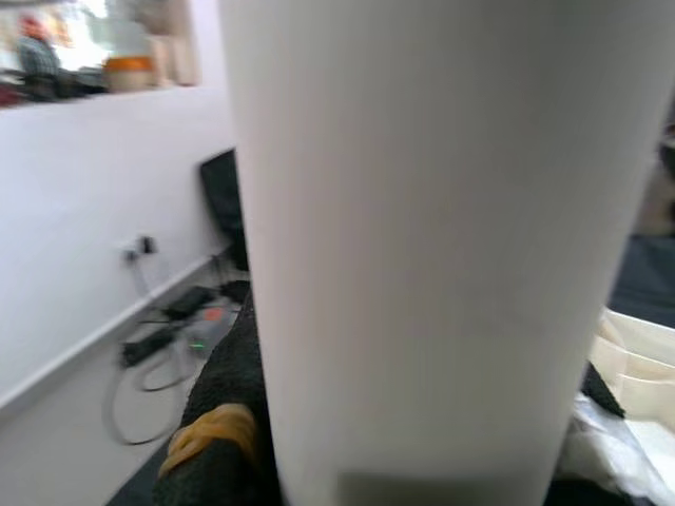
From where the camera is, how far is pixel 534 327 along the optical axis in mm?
59

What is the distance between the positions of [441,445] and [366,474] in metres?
0.01

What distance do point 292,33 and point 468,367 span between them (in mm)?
50

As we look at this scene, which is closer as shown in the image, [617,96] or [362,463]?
[617,96]

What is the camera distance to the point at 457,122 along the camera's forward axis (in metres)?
0.05

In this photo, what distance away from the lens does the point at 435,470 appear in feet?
0.23

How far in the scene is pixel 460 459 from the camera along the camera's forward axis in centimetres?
6.9

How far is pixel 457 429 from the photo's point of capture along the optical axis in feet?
0.22

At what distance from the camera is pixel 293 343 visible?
6.8cm

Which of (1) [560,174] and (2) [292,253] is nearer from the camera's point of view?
(1) [560,174]

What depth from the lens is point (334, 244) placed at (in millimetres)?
64

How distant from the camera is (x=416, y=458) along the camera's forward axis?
0.07 metres

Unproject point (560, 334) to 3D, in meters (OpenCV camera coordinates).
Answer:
(0.031, 0.012, 0.060)

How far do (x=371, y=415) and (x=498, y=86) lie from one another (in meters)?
0.05

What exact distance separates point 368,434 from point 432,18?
59 millimetres

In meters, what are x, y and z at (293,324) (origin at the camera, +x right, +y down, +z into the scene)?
(-0.007, 0.012, 0.068)

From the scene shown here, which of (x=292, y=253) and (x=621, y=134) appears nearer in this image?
(x=621, y=134)

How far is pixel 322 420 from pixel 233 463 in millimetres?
18

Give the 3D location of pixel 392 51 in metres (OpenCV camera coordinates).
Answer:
(0.006, -0.022, 0.047)

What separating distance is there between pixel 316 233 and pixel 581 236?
0.119ft

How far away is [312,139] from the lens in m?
0.06
